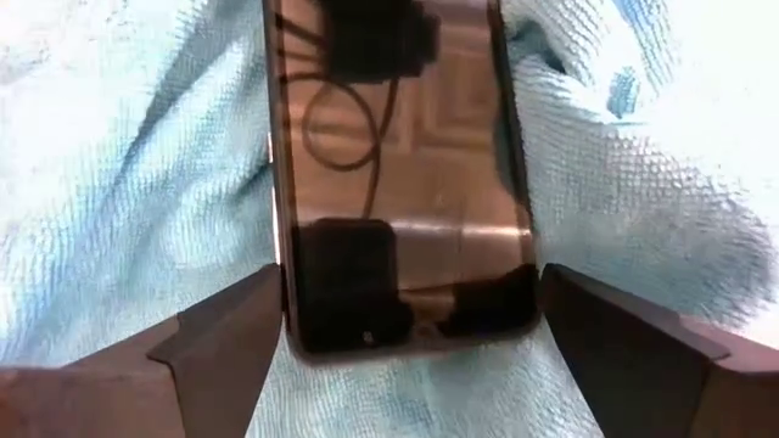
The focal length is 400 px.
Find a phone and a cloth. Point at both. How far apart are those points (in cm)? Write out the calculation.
Phone: pixel (404, 236), depth: about 11.0 cm
Cloth: pixel (136, 178), depth: about 11.4 cm
Difference in the image plane: about 7.9 cm
Depth difference = 11.4 - 11.0 = 0.4 cm
Total distance = sqrt(difference in the image plane^2 + depth difference^2) = sqrt(7.9^2 + 0.4^2) = 7.9 cm
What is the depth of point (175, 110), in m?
0.12
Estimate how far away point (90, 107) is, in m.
0.11
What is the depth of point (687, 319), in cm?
7.5
